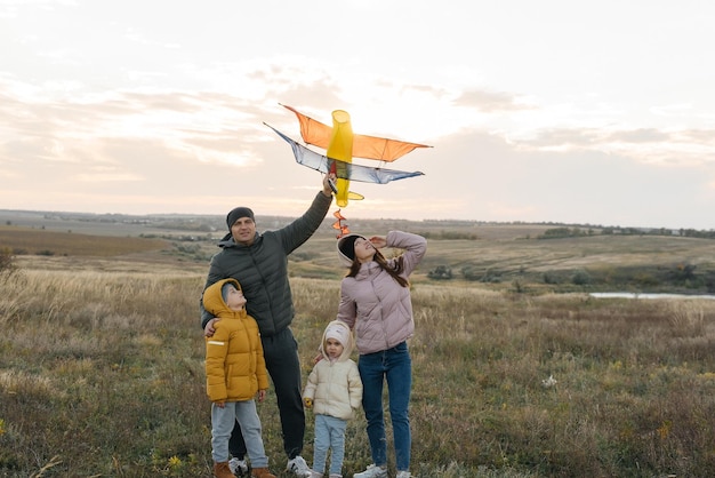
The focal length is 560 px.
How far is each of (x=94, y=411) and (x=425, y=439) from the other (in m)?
3.38

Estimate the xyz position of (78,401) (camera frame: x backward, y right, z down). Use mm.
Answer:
(-6117, -3055, 1780)

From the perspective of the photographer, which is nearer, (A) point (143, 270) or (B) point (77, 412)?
(B) point (77, 412)

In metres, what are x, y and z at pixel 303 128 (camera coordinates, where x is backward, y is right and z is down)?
(-4.30, -0.42, -0.85)

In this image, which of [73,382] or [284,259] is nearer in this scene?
[284,259]

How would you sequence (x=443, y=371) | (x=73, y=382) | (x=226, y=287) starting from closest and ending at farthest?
(x=226, y=287) → (x=73, y=382) → (x=443, y=371)

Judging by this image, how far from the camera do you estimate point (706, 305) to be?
18766mm

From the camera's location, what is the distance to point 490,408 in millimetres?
6594

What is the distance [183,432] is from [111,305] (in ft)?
25.9

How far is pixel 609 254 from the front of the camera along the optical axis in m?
64.4

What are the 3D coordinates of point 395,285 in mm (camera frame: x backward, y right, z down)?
(-4520, 309, 374)

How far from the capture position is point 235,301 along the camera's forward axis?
4.25 m

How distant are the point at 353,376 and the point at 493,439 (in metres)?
1.95

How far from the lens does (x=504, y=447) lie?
545 centimetres

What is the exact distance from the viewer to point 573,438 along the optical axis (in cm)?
532

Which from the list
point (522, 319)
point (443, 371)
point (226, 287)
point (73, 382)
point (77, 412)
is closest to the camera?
point (226, 287)

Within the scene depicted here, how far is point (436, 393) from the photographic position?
7.19 m

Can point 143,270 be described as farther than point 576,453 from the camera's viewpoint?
Yes

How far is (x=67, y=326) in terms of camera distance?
400 inches

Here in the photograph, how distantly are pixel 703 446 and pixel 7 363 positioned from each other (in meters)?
8.26

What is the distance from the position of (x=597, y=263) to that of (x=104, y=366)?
5684cm

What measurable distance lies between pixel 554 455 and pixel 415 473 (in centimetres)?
137

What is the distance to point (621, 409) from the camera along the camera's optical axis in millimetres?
6391
